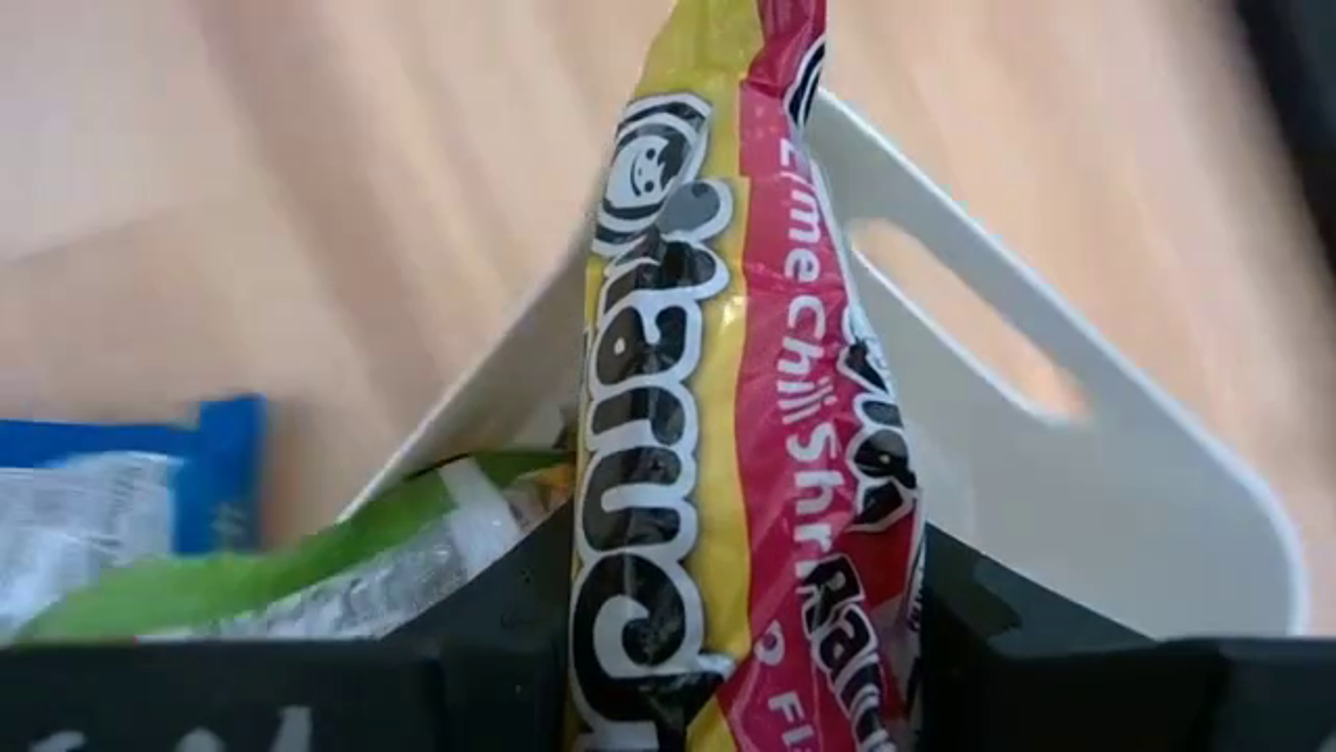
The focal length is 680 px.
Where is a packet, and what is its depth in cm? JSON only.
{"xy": [748, 519], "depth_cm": 6.5}
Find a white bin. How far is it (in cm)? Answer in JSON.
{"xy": [1065, 519], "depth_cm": 19.7}
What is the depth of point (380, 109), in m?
0.182
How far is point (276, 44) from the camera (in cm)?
18.0
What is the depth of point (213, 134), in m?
0.178
